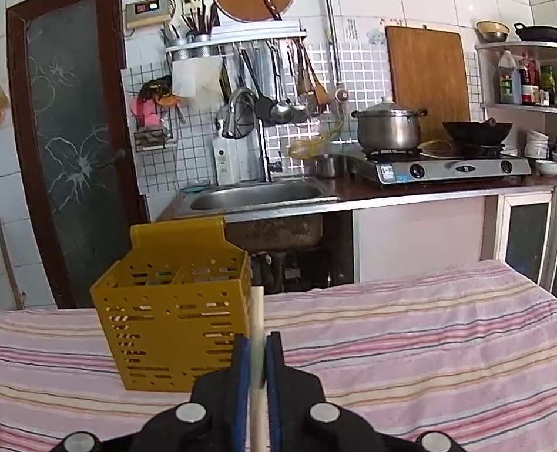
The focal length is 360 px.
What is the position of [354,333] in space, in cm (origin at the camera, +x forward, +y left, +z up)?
(41.2, -9.2, -12.7)

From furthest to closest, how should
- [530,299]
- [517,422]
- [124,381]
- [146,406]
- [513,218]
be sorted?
[513,218] > [530,299] > [124,381] > [146,406] > [517,422]

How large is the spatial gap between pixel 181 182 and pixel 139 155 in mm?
231

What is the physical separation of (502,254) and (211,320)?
1.292 meters

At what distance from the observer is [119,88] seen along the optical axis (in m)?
1.437

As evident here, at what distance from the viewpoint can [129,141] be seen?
1508 millimetres

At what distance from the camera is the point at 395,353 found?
14.52 inches

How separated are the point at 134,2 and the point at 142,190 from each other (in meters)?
0.897

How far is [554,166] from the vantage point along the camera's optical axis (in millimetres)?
1325

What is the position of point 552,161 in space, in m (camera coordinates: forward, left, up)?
(1.493, -1.456, 0.366)

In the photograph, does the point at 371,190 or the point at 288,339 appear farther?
the point at 371,190

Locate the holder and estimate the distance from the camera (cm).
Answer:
(173, 326), 32.3 cm

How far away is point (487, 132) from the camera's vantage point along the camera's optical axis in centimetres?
122.1

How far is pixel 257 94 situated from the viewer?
1.397 meters

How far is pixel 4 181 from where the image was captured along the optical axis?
147.0cm

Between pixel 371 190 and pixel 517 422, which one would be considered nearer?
pixel 517 422

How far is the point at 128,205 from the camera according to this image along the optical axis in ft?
5.213

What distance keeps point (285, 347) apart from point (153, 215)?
135.0 cm
